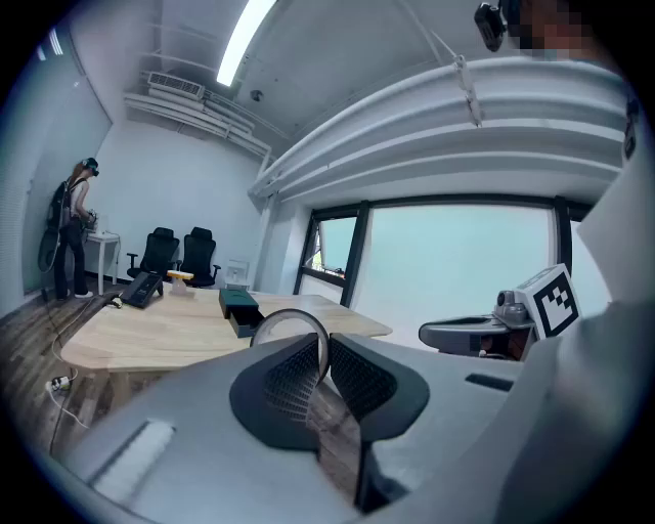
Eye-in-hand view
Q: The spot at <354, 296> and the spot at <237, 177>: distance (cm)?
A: 278 cm
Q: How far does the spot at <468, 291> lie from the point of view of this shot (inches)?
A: 34 in
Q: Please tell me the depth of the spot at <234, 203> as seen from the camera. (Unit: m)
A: 2.43 m
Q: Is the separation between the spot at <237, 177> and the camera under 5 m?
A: yes
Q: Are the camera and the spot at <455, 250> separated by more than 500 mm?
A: yes
